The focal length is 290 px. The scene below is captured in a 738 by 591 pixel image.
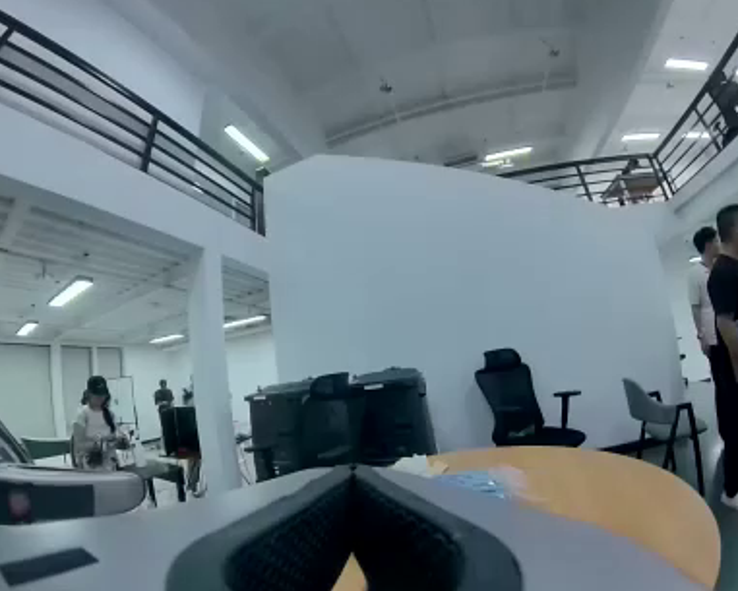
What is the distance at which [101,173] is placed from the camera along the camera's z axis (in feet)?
5.086

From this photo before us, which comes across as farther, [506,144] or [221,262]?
[506,144]

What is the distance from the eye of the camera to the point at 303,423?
1886 mm

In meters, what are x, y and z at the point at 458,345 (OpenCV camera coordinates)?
(0.776, 0.430, 2.459)

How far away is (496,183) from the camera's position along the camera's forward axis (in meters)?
2.659

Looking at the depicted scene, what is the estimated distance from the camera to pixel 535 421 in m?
2.005

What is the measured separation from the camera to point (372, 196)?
2949 mm

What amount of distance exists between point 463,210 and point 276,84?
393.6 cm

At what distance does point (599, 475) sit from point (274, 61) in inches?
230.68

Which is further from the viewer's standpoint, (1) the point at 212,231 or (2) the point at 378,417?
(1) the point at 212,231

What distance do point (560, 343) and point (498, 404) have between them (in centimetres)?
80.7

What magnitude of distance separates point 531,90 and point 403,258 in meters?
5.010

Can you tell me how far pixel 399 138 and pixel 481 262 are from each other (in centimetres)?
470.9

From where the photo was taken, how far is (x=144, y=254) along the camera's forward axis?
2.547m

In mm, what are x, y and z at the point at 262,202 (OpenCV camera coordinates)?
(-1345, -1205, 3547)

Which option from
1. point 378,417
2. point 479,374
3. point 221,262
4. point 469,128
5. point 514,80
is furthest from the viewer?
point 469,128

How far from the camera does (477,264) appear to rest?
2.560 m

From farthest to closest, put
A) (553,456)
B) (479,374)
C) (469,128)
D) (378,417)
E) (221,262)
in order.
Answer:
(469,128) > (221,262) > (479,374) > (378,417) > (553,456)

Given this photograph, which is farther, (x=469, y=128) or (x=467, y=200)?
(x=469, y=128)

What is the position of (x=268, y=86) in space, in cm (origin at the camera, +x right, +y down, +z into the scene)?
(-155.3, -336.5, 403.7)

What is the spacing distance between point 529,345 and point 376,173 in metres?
2.243

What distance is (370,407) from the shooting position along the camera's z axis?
1826 mm

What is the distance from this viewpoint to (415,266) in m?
2.694
